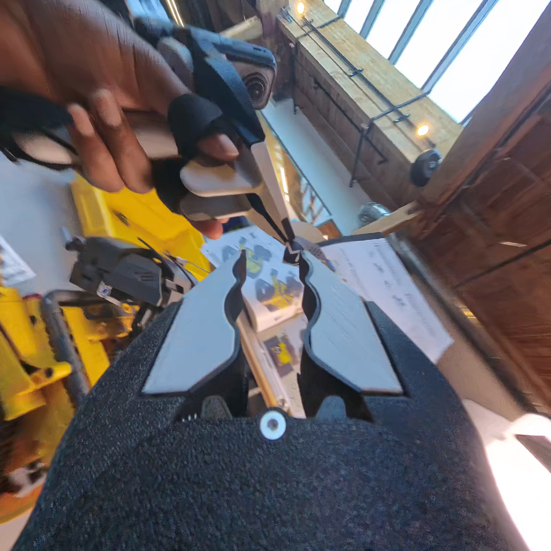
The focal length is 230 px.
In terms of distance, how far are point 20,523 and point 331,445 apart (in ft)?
0.839

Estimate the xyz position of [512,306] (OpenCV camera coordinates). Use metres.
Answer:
(3.035, 0.392, 2.965)

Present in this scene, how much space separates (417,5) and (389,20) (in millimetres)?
522

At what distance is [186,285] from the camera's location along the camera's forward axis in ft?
0.538

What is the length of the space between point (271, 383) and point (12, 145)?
314mm

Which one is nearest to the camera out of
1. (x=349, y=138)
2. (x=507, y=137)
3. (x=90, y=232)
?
(x=90, y=232)

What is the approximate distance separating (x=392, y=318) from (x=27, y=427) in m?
0.479

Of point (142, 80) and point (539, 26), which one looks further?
point (539, 26)

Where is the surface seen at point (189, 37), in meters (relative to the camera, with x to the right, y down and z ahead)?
(-0.055, -0.151, 0.147)

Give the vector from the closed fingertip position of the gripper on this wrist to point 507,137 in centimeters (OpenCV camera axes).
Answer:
(186.2, -109.6, 170.5)

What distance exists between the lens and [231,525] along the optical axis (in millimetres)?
39

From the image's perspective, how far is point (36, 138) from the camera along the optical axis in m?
0.122

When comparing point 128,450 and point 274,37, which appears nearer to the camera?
point 128,450

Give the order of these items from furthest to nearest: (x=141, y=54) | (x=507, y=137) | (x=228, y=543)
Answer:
1. (x=507, y=137)
2. (x=141, y=54)
3. (x=228, y=543)

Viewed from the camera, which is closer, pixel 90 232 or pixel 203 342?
pixel 203 342

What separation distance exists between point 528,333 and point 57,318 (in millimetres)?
4402

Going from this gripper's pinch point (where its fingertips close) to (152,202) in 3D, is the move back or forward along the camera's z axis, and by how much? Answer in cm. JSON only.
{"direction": "forward", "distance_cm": 35.3}

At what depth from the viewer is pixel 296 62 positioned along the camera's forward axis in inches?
190.82

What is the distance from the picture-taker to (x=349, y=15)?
409.9cm

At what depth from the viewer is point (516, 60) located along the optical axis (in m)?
1.454

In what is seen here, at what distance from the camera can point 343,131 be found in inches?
180.84

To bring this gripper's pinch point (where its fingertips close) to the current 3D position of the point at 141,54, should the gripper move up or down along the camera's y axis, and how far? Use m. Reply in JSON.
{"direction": "up", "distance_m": 0.104}

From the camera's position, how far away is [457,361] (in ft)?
10.529

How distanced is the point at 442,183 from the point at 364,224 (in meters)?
1.442

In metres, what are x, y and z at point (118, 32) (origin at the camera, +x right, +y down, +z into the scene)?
(-0.080, -0.124, 0.118)

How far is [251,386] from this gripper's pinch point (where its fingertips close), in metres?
0.290

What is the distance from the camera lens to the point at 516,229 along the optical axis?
246.4 centimetres
